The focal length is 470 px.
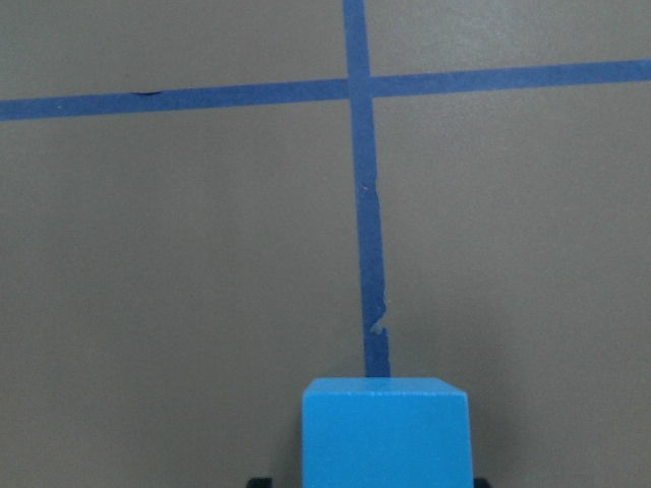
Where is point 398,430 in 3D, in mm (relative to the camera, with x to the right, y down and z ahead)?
(21, 55, 137)

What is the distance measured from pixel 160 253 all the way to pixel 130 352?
42 millimetres

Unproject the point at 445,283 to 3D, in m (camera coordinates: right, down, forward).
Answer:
(0.049, 0.017, 0.192)

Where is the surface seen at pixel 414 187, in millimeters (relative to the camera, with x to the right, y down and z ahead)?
(38, -23, 200)

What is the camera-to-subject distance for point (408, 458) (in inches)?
5.33

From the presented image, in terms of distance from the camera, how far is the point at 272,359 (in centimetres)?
18.9

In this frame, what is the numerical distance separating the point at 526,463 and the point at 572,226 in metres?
0.095

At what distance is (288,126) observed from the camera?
0.680ft

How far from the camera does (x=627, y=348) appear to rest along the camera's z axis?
184 mm

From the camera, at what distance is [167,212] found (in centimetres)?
20.3

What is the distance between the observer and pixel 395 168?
0.202 metres

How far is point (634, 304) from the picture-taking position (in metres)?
0.187

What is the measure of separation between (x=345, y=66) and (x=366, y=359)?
0.128 meters

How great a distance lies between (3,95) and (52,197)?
5.8 cm

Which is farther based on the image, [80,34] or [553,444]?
[80,34]

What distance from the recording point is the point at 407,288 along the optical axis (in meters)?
0.192

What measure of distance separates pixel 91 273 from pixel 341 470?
13.3cm

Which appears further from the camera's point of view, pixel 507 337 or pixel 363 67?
pixel 363 67

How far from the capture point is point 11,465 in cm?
18.6

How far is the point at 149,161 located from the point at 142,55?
0.171 ft
